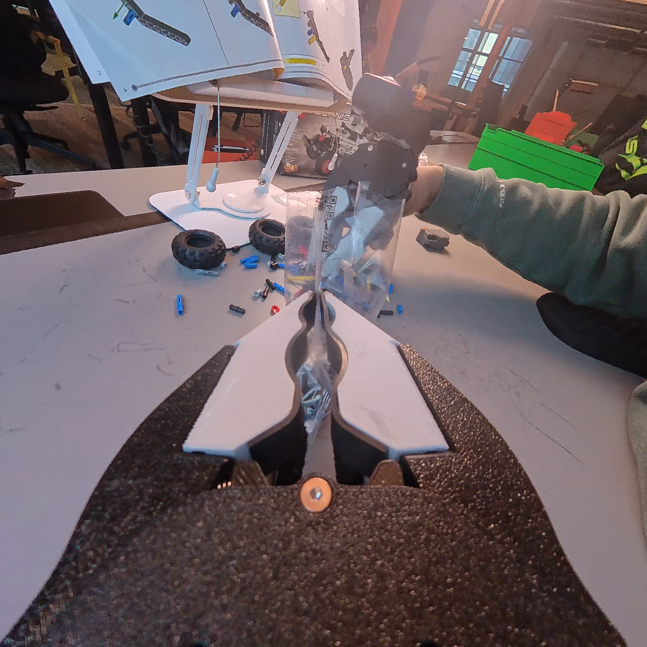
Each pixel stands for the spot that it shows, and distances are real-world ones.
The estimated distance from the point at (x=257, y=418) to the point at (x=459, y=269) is 47 cm.
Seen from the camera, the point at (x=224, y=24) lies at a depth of 23 cm.
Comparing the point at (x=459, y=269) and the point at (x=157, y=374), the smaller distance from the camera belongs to the point at (x=157, y=374).
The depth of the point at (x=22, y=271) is 25 cm.
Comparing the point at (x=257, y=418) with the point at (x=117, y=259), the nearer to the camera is the point at (x=257, y=418).
